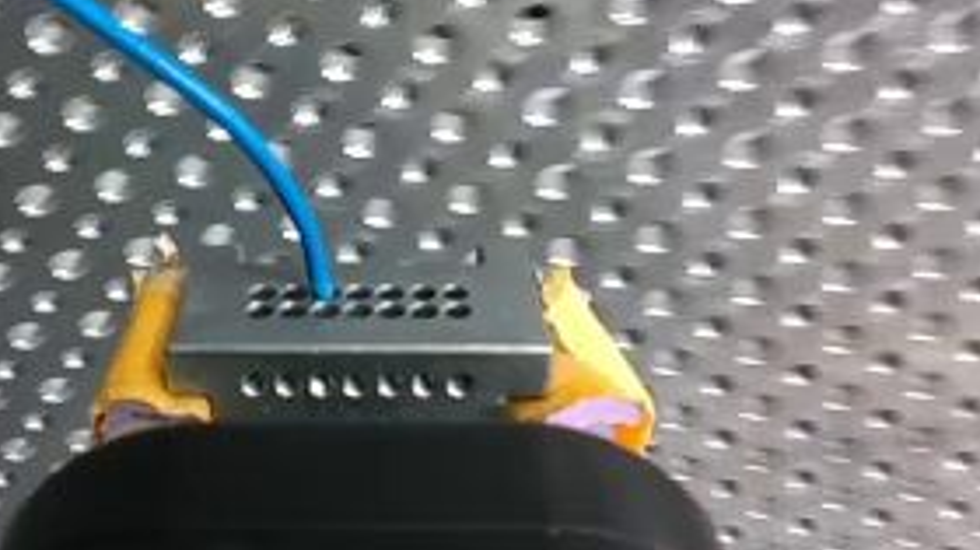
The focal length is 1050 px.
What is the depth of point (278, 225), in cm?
25.1
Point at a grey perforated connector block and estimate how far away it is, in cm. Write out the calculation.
Position in the image: (418, 352)
Endpoints: (172, 341), (547, 336)
Span in pixels = √((547 - 172)² + (341 - 336)²) = 375 px
True span ≈ 4.0 cm
Distance from the camera = focal length × true span / span in pixels = 1050 × 4.0 / 375 = 11.2 cm
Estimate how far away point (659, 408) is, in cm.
27.5
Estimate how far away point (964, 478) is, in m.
0.282
